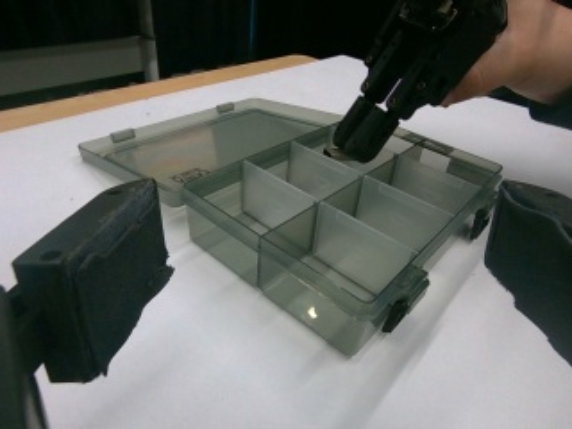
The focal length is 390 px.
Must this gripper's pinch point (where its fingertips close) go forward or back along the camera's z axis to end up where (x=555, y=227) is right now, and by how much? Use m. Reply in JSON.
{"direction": "back", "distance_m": 0.032}

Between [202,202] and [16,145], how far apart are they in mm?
217

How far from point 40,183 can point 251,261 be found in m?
0.185

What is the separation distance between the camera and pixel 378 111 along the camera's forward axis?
10.55 inches

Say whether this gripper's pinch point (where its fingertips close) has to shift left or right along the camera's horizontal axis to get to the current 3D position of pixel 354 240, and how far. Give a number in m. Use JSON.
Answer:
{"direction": "right", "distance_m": 0.031}

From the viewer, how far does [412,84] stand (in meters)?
0.249

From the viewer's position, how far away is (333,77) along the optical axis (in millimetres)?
589

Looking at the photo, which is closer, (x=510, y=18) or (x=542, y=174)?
(x=510, y=18)

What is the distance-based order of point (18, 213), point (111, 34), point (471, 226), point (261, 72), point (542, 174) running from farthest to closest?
point (111, 34) → point (261, 72) → point (542, 174) → point (471, 226) → point (18, 213)

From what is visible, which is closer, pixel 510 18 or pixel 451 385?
pixel 451 385

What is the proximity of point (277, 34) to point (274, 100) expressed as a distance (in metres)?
1.729

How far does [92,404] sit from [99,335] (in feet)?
0.383

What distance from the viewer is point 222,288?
0.222m

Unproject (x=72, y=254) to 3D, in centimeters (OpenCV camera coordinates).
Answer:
(-3.6, 0.7, 6.6)

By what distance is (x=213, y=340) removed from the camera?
7.61 inches

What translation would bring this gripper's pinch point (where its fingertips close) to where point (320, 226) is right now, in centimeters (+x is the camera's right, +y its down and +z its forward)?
(1.3, 1.1, 12.5)

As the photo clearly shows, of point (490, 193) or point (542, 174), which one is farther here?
point (542, 174)

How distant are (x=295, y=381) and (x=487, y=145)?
370 mm

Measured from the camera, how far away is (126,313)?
81mm

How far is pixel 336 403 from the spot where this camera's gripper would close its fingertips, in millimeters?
110

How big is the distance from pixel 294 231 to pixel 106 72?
6.027ft

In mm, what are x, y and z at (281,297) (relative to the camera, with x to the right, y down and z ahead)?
(-2, 44, 207)

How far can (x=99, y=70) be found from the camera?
1718mm

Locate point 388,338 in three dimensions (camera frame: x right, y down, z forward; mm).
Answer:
(54, 65, 202)

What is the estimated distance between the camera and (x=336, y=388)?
0.580 ft

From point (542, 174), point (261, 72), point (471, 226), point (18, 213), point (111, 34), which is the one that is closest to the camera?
point (18, 213)

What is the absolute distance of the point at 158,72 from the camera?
6.734 feet
